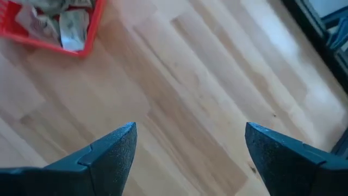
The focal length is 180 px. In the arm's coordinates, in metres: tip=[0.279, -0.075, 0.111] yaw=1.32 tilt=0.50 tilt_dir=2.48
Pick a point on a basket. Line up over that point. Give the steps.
Basket: pixel (51, 30)
Spot straight below the gripper: (165, 121)
Offset right in the picture ≈ -0.129 m
Offset up in the picture ≈ 0.100 m
Picture right, in the arm's axes = (cos(yaw), sin(yaw)) = (cos(1.32), sin(1.32)) = (0.248, 0.969)
Picture up, in the arm's axes = (-sin(yaw), cos(yaw)) = (-0.969, 0.248)
Move = offset right * picture right + offset up * picture up = -0.129 * (0.248, 0.969) + 0.100 * (-0.969, 0.248) = (-0.129, -0.100) m
Goal = tip + move = (0.279, -0.075) + (-0.129, -0.100) = (0.150, -0.175) m
Length of the move = sqrt((-0.129)^2 + (-0.100)^2) = 0.163 m
Lined up to begin with (within 0.02 m)? 0.163 >= 0.02, so no
